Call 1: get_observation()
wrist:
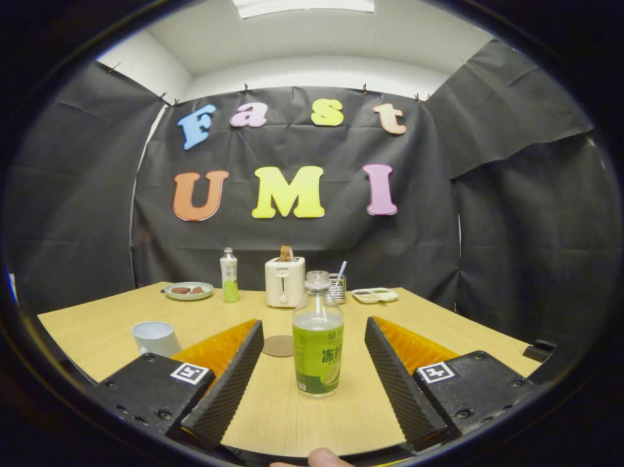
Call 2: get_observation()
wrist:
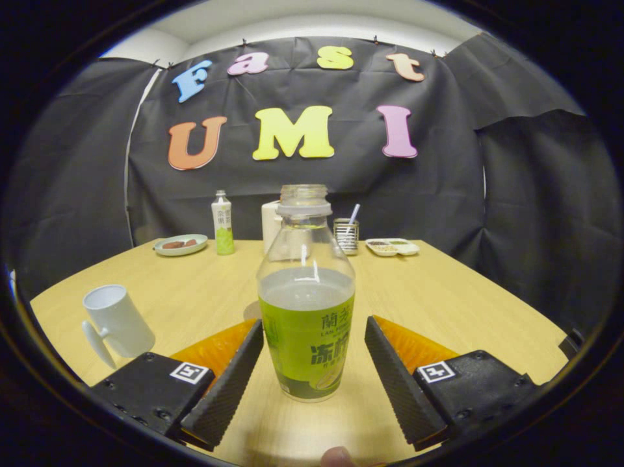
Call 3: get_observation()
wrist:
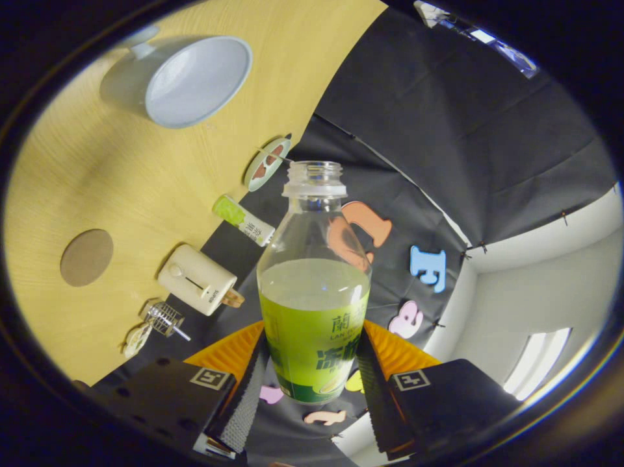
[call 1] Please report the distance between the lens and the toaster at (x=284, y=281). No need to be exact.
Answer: 61 cm
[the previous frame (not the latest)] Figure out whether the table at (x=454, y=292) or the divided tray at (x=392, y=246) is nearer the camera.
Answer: the table
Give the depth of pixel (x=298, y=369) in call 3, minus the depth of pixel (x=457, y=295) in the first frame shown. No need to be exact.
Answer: -71 cm
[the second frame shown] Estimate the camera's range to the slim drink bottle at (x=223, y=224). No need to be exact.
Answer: 57 cm
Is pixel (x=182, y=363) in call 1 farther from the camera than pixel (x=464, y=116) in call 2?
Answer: no
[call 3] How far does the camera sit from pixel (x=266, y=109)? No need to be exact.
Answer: 42 cm
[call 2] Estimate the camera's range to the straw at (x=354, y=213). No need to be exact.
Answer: 63 cm
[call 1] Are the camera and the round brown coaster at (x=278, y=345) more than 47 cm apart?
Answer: no
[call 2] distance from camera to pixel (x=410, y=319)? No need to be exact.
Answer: 25 cm
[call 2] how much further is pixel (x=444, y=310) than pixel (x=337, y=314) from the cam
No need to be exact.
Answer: 15 cm
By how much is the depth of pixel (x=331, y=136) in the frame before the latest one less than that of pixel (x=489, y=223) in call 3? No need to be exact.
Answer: 23 cm
